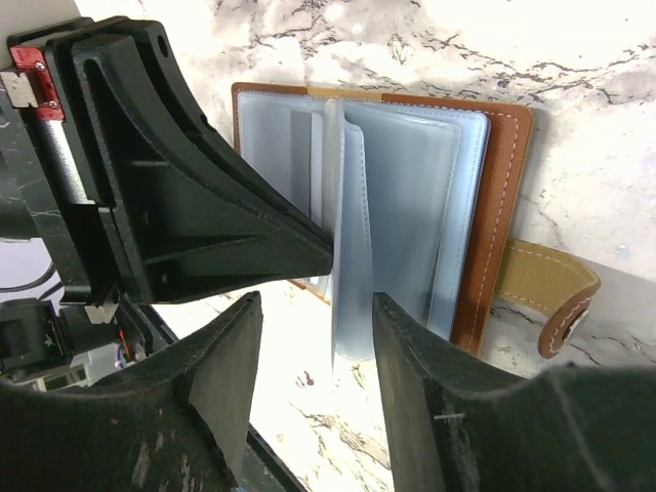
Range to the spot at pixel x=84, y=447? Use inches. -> 2.0
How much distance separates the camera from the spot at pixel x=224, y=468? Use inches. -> 3.9
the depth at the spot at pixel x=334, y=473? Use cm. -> 24.7
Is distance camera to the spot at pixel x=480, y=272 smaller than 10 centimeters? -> no
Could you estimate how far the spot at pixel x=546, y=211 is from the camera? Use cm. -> 12.4
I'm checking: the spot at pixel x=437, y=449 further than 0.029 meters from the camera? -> yes
